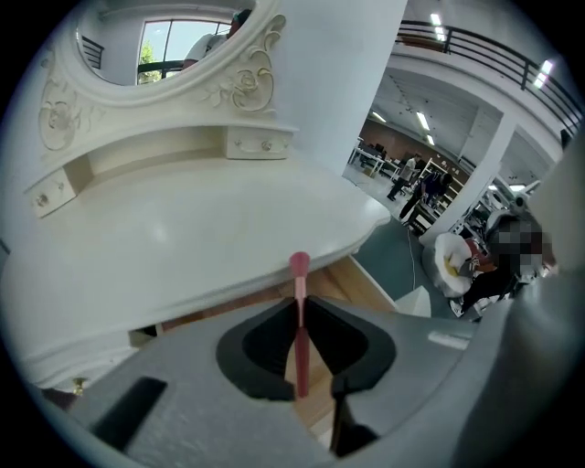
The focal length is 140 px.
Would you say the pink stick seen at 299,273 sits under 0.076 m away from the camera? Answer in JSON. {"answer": false}
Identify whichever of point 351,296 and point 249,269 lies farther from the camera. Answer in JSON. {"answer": "point 351,296"}
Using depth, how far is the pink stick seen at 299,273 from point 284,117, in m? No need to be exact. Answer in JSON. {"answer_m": 0.54}
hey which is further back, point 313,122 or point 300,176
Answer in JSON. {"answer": "point 313,122"}
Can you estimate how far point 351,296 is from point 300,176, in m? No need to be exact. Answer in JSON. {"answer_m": 0.29}
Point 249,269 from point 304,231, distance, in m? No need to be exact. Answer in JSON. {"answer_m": 0.09}
